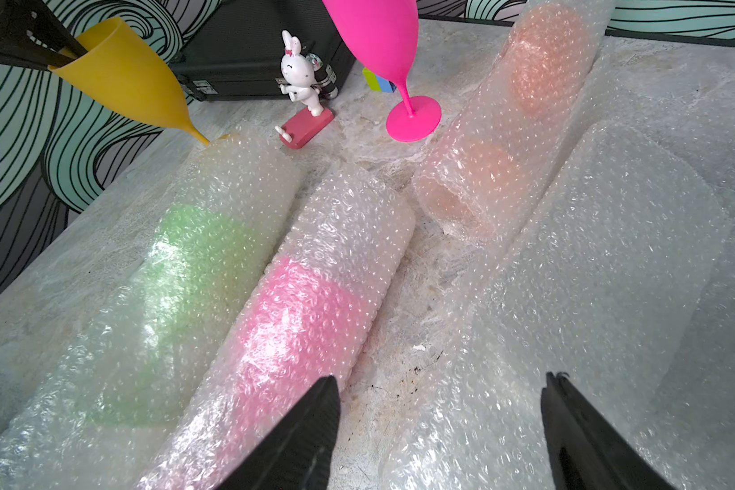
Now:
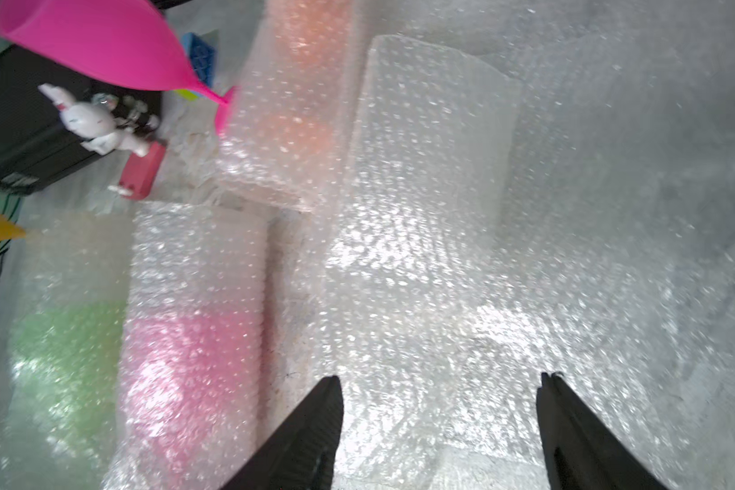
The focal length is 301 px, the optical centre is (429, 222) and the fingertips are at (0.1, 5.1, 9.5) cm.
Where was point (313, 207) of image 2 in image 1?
[471, 238]
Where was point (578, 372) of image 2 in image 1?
out of view
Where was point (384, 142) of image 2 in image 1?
[588, 215]
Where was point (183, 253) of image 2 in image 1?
[361, 224]
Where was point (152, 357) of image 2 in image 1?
[295, 307]
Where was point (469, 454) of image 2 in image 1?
out of view
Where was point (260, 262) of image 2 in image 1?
[399, 262]
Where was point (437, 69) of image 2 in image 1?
[665, 174]
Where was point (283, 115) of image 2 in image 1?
[500, 148]
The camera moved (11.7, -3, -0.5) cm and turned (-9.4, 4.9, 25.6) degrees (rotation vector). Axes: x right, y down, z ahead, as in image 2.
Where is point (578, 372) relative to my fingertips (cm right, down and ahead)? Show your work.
Same point in image 1: out of view, so can't triangulate
Depth by eye ≈ 21.0 cm
Right of the camera ≈ 10.4 cm
Down from the camera ≈ 9.8 cm
From the fingertips = (right, down, depth) − fingertips = (10.4, 9.8, 21.0) − (0.1, 5.1, 9.5) = (10.3, 4.7, 11.5) cm
If I closed now, would that point be between the fingertips? no
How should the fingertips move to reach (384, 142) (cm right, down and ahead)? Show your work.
Same point in image 1: (588, 215)
Lens distortion: small
Without the rotation = (588, 215) rotated by (9.4, -4.9, -25.6) degrees = (533, 105)
Shift in x = 533 − 384 = 149 px
Pixels from centre = 533 − 429 = 104 px
Depth = (focal length × move right − pixels from centre × move ahead) / shift = (301 × 11.7 − 104 × (-0.5)) / 149 = (3521.7 − (-52)) / 149 = 3573.7 / 149 = 24.0 cm
Right of the camera ≈ -3.6 cm
Down from the camera ≈ -6.0 cm
From the fingertips = (right, down, depth) − fingertips = (-3.6, -6.0, 24.0) − (0.1, 5.1, 9.5) = (-3.7, -11.1, 14.5) cm
If I closed now, would that point be between the fingertips? no
